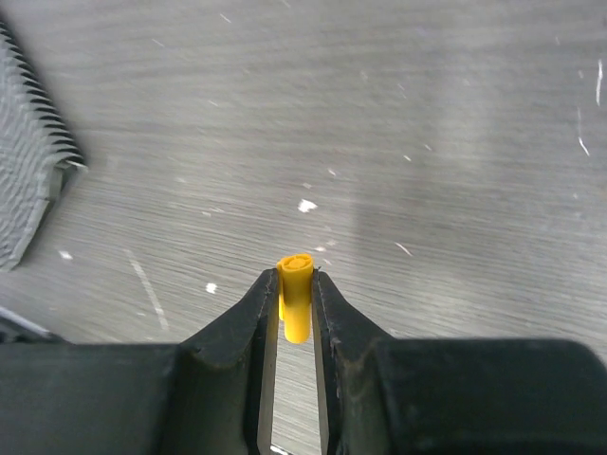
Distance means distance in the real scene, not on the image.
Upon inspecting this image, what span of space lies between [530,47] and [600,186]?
0.070 meters

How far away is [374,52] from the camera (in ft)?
0.651

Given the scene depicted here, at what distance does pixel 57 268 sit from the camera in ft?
1.258

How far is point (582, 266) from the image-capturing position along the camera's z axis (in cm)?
17.3

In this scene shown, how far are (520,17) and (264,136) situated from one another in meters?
0.147

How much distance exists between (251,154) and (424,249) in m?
0.125

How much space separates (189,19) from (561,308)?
0.281m

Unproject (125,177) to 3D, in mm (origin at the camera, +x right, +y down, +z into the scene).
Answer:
(-144, -45, 309)

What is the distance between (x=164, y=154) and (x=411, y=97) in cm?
18.4

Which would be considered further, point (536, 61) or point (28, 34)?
point (28, 34)

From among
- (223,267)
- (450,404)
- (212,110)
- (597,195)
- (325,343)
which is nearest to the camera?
(450,404)

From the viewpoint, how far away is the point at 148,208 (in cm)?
30.3

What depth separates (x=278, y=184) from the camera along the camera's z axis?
0.792 feet

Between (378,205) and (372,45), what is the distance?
0.086 m

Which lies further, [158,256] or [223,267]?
[158,256]

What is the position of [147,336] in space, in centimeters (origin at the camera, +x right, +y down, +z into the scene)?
(-13.7, 9.5, 33.6)

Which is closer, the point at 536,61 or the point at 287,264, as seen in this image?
the point at 287,264

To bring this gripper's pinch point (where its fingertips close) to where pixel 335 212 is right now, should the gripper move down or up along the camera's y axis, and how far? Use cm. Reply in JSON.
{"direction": "up", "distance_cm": 2.9}

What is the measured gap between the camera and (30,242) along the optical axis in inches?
15.07

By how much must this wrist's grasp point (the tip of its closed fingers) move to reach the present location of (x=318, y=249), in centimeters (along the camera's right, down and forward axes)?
(1.5, -0.6, 8.8)

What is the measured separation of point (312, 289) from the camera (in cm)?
13.4

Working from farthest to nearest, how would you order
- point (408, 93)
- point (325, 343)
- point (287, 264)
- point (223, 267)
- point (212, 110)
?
point (223, 267), point (212, 110), point (408, 93), point (287, 264), point (325, 343)

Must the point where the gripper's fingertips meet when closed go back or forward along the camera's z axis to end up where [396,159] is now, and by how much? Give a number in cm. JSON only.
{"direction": "forward", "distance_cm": 5.4}

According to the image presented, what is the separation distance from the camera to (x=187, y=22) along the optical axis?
0.251m

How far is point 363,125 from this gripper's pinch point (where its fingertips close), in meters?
0.105

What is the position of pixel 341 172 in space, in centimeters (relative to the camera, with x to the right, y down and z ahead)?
(2.6, -3.5, 22.0)

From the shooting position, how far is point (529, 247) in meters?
0.182
